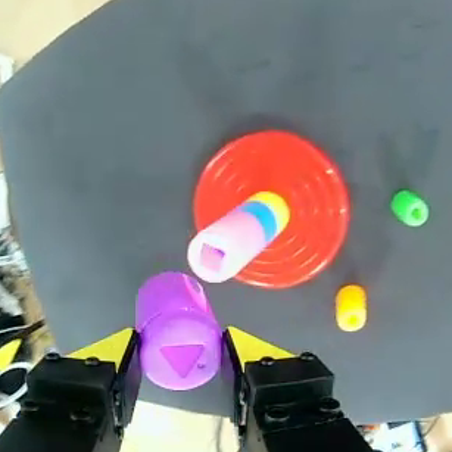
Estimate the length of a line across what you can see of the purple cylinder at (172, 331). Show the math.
Real size: about 3.0 cm
Endpoints: (137, 331), (220, 331)
Size in the image = 220 - 137 = 83 px
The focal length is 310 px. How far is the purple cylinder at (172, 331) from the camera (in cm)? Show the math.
Distance from the camera = focal length * real size / size in the image = 310 * 3.0 / 83 = 11.2 cm
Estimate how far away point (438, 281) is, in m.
0.262
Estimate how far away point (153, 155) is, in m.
0.392
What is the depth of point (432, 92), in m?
0.228
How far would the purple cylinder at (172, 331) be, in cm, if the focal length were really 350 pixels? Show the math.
Distance from the camera = focal length * real size / size in the image = 350 * 3.0 / 83 = 12.7 cm
